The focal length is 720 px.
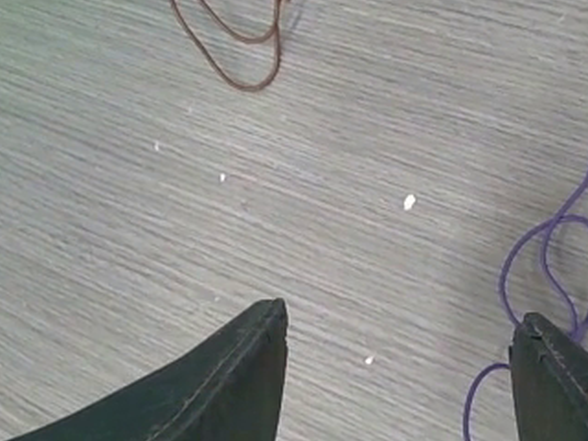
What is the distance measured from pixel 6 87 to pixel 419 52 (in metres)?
0.198

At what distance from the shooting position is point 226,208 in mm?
299

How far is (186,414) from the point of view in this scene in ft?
0.302

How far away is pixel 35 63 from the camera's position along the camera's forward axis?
343mm

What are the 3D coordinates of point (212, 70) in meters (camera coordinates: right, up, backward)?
(-0.032, 0.060, -0.301)

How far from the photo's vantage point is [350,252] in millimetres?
274

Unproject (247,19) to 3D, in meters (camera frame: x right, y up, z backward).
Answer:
(-0.017, 0.080, -0.293)

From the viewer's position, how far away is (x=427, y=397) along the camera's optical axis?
26.1cm

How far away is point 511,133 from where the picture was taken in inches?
9.62

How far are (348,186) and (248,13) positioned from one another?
3.18 inches

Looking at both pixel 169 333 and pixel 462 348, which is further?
pixel 169 333

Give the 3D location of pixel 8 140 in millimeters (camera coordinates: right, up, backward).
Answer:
(-128, 36, -352)

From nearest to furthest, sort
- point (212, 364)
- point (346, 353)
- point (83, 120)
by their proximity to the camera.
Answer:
point (212, 364)
point (346, 353)
point (83, 120)

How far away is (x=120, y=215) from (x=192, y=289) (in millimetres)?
47

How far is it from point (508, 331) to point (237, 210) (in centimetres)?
11.8

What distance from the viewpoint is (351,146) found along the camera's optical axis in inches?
10.73

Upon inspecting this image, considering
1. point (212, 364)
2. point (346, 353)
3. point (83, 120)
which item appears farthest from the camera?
point (83, 120)

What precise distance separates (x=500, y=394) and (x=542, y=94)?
10.7 centimetres

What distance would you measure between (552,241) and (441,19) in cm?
8.9

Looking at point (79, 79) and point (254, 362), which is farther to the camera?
point (79, 79)

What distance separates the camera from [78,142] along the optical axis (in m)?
0.333

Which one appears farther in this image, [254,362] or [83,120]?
[83,120]

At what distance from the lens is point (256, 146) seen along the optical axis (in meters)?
0.292
